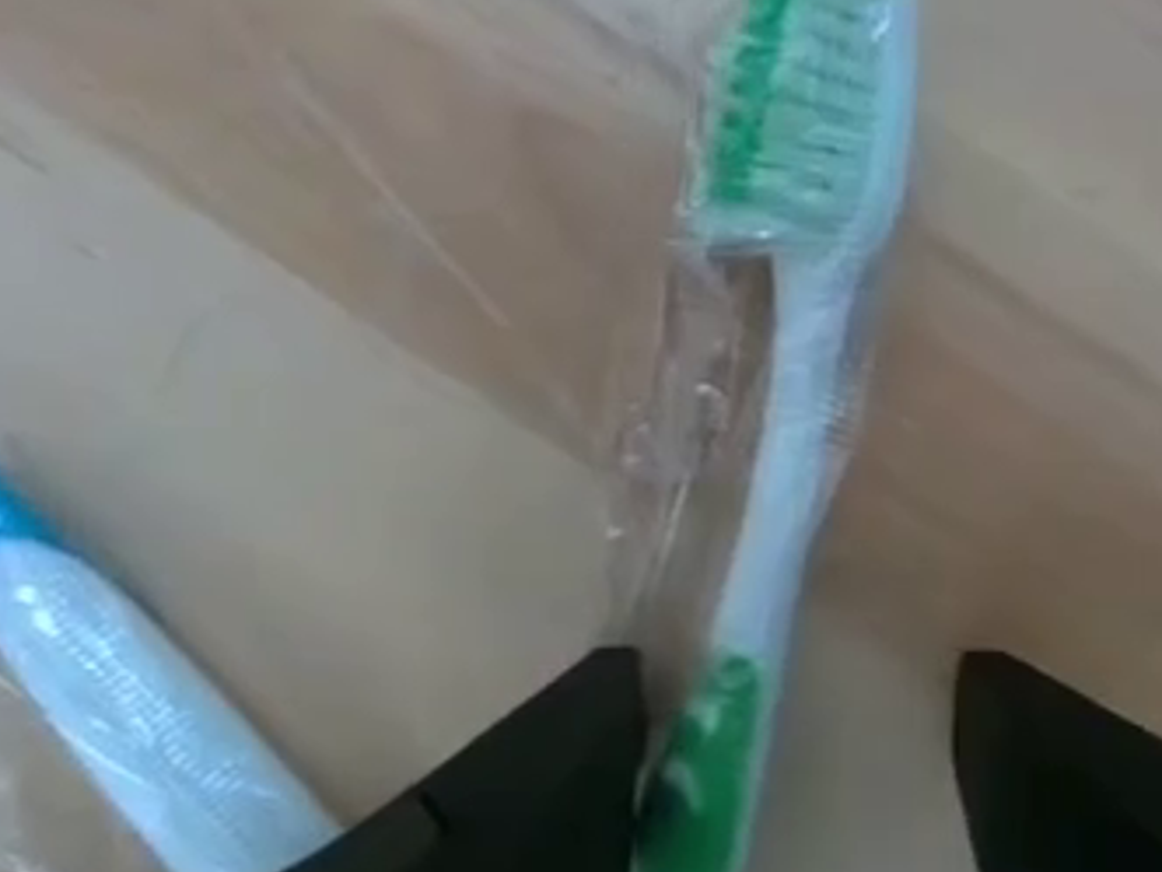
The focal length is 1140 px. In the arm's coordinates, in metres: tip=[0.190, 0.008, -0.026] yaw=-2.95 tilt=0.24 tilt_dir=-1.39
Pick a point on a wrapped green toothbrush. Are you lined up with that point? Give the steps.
Wrapped green toothbrush: at (764, 534)
Spot straight below the gripper: (802, 696)
Offset right in the picture ≈ -0.005 m
Offset up in the picture ≈ 0.017 m
Picture right, in the arm's axes = (cos(yaw), sin(yaw)) = (cos(-2.95), sin(-2.95)) = (-0.982, -0.190)
Picture up, in the arm's axes = (-sin(yaw), cos(yaw)) = (0.190, -0.982)
Move = offset right × picture right + offset up × picture up = -0.005 × (-0.982, -0.190) + 0.017 × (0.190, -0.982) = (0.008, -0.016) m
New position = tip + move = (0.190, 0.008) + (0.008, -0.016) = (0.198, -0.008) m
Distance to move = √(0.008² + (-0.016)²) = 0.018 m
Lined up (within 0.02 m)? 0.018 < 0.02, so yes
